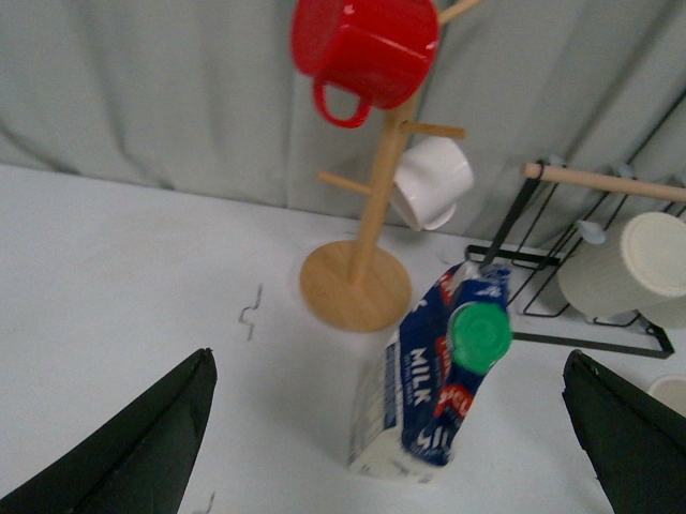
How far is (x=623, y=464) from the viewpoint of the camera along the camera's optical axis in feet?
0.27

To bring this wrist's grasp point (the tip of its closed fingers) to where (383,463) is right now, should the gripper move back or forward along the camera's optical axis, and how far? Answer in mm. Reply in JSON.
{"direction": "forward", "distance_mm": 198}

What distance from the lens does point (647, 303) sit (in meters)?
0.36

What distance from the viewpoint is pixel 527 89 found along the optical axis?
1.265 feet

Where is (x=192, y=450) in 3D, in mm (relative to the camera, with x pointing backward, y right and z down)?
(-89, -31, 39)

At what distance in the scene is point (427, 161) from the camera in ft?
1.25

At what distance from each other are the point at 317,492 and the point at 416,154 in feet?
0.98

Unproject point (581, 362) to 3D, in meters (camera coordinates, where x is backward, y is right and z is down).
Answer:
(-0.093, 0.052, 0.022)

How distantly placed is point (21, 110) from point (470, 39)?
18.40 inches

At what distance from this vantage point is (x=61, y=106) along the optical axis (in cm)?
43.7

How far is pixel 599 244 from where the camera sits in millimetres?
379

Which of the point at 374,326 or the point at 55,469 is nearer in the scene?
the point at 55,469

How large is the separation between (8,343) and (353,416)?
12.61 inches

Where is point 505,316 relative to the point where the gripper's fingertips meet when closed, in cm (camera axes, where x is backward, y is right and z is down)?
(-11.5, 7.3, 0.6)

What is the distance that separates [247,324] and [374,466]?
19.1cm

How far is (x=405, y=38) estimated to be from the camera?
25.5cm

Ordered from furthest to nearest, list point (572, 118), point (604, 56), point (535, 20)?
1. point (572, 118)
2. point (604, 56)
3. point (535, 20)

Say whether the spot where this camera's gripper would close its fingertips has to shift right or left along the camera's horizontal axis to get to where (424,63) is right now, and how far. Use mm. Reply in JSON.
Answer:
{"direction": "right", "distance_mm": 42}

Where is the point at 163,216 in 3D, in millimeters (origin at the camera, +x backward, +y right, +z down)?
(-518, -218, -57)

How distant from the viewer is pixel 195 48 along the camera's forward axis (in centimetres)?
37.7

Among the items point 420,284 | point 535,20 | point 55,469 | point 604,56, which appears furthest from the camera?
point 420,284

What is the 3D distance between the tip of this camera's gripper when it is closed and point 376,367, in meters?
0.25

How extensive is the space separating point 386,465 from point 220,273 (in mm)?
273

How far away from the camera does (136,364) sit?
38.9 cm

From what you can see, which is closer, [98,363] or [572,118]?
[98,363]

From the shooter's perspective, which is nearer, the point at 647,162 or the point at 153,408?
the point at 153,408

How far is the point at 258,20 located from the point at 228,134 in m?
0.12
